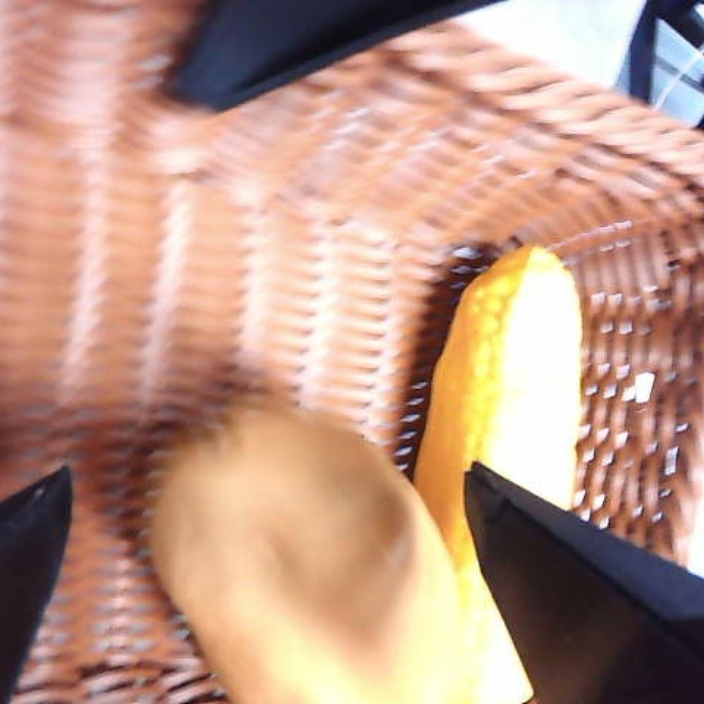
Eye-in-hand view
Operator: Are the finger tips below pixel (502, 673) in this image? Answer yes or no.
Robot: No.
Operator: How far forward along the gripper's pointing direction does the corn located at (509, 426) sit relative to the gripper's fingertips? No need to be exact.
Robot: 6 cm.
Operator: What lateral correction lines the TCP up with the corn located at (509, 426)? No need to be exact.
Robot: 7 cm to the right, approximately.
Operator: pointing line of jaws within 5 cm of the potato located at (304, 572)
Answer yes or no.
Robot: Yes.
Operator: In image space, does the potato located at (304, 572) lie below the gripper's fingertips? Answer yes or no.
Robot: Yes.
